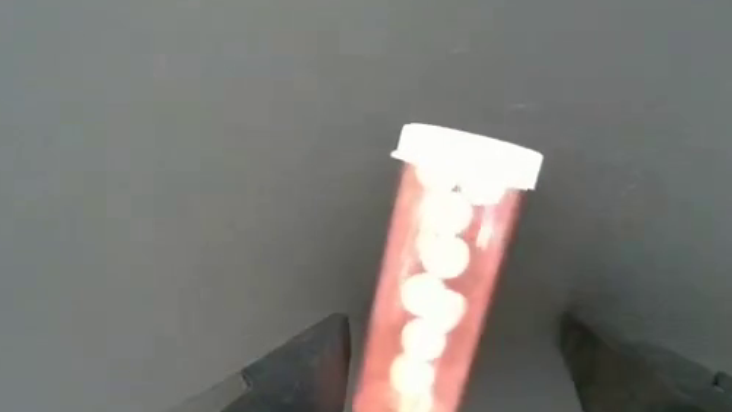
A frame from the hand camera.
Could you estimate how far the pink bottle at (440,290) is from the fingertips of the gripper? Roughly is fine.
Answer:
2 centimetres.
